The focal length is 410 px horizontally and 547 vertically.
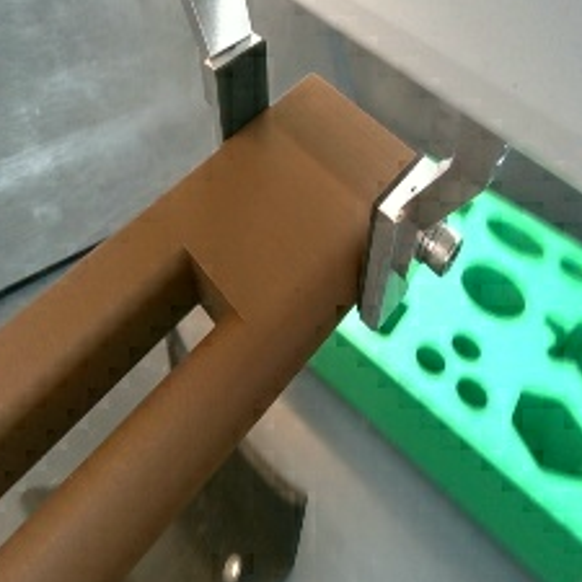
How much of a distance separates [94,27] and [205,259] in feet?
1.271

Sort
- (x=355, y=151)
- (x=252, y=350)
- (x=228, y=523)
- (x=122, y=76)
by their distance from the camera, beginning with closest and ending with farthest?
(x=252, y=350)
(x=355, y=151)
(x=228, y=523)
(x=122, y=76)

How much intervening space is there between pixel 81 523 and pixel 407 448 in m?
0.246

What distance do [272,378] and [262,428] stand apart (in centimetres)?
19.6

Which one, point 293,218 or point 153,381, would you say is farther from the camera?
point 153,381

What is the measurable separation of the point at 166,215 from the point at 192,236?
0.039 feet

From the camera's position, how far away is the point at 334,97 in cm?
15.4

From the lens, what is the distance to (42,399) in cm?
10.7

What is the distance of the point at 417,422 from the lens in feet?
0.906

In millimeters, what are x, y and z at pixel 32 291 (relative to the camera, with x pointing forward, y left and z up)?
(354, 230, 0)

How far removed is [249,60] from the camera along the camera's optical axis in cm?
14.1

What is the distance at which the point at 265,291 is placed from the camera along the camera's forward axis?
116 mm

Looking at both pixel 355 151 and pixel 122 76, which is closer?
pixel 355 151

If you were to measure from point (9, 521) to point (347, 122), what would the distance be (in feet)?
0.887

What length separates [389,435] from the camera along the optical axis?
0.987 ft

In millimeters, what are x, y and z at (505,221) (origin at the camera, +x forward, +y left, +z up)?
(396, -210, 51)

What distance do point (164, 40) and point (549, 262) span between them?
0.427 metres

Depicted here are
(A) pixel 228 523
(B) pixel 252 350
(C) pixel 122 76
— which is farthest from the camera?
(C) pixel 122 76

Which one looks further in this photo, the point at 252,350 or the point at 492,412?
the point at 492,412

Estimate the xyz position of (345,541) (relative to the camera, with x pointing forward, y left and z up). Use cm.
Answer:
(26.0, -3.6, -12.3)

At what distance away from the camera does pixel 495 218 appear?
0.398 meters

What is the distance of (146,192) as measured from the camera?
417 mm

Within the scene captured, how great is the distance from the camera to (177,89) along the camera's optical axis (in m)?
0.449
